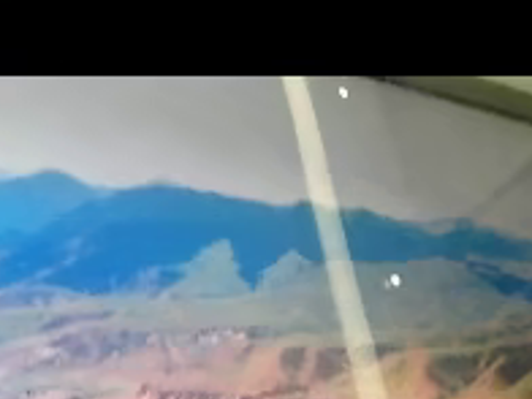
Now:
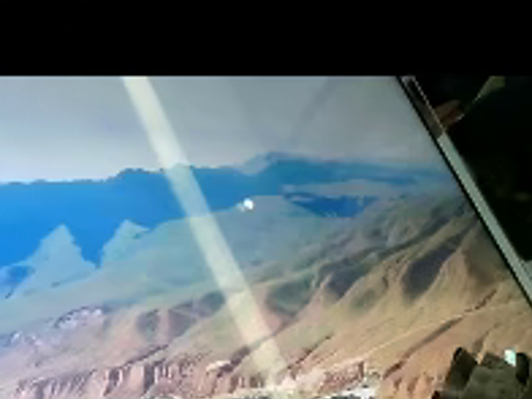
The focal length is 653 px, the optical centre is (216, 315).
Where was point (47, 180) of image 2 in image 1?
[219, 193]
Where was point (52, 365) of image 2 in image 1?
[182, 377]
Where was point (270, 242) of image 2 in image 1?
[442, 309]
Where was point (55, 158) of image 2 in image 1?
[233, 173]
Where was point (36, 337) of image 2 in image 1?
[172, 345]
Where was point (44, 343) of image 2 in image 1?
[179, 352]
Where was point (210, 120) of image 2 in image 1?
[400, 170]
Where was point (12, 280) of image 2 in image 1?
[161, 282]
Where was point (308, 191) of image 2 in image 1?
[495, 264]
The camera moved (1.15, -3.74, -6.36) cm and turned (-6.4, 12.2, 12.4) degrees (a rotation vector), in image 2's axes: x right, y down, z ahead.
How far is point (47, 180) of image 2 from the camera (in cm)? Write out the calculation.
In image 1: (219, 193)
Lens distortion: small
Without the rotation = (219, 193) rotated by (6.4, -12.2, -12.4) degrees = (41, 129)
Shift in y = 129 − 180 = -51 px
Pixels from centre = 129 − 315 = -186 px
Depth = (focal length × move down − pixels from centre × move ahead) / shift = (653 × (-3.74) − (-186) × (-6.36)) / (-51) = (-2442.22 − 1182.96) / (-51) = -3625.18 / (-51) = 71.1 cm
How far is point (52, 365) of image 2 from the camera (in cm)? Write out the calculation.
In image 1: (182, 377)
Lens distortion: small
Without the rotation = (182, 377) rotated by (6.4, -12.2, -12.4) degrees = (47, 326)
Shift in y = 326 − 365 = -39 px
Pixels from centre = 326 − 315 = 11 px
Depth = (focal length × move down − pixels from centre × move ahead) / shift = (653 × (-3.74) − 11 × (-6.36)) / (-39) = (-2442.22 − (-69.96)) / (-39) = -2372.26 / (-39) = 60.8 cm
